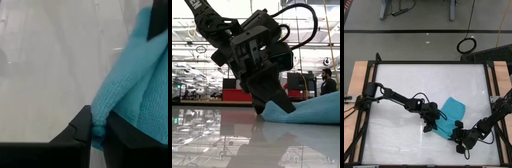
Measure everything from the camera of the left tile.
From the viewpoint of this photo, the towel @ (100,114) is 0.089 metres away.
The camera depth at pixel (122,130) is 0.069 metres.
From where the picture was taken, pixel (154,127) is about 0.130 metres away.
In the comparison between pixel (121,144) and pixel (147,106), the closer to the camera is pixel (121,144).
